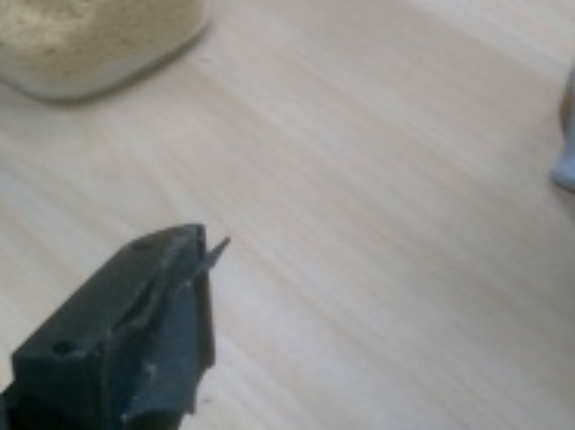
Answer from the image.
Between point (265, 35) and point (392, 133), which is further from where the shot was taken? -> Point (265, 35)
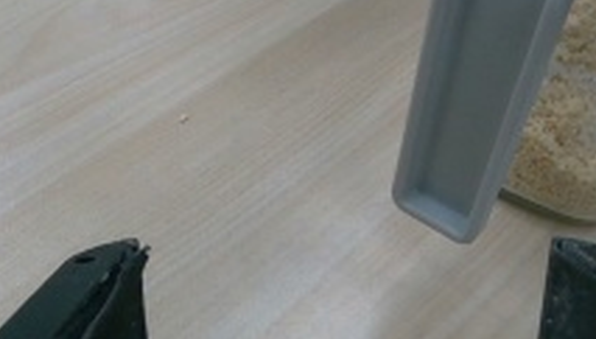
Between point (180, 65) and point (306, 186), which is further from where the shot was taken? -> Point (180, 65)
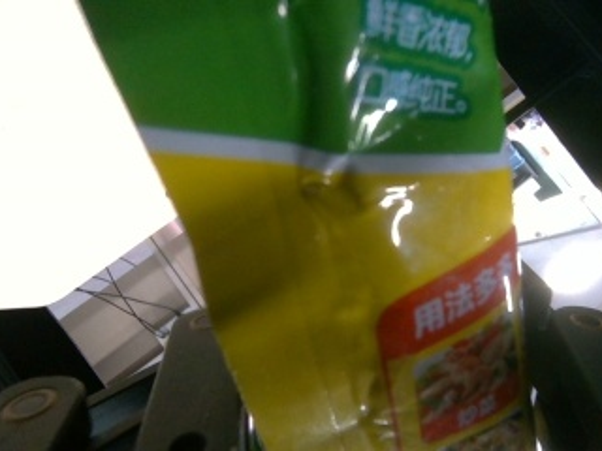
Between point (29, 183) and point (46, 237), which is further from where the shot was taken? -> Point (46, 237)
